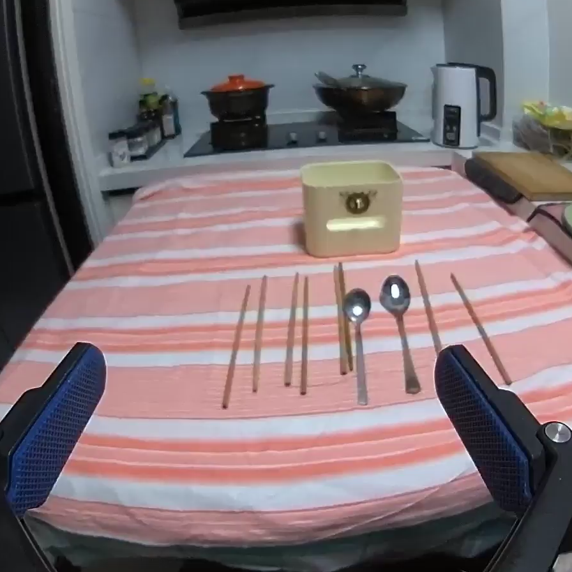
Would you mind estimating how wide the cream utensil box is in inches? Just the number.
6.2
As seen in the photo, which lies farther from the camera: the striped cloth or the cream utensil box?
cream utensil box
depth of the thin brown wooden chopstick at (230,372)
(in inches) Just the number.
16.6
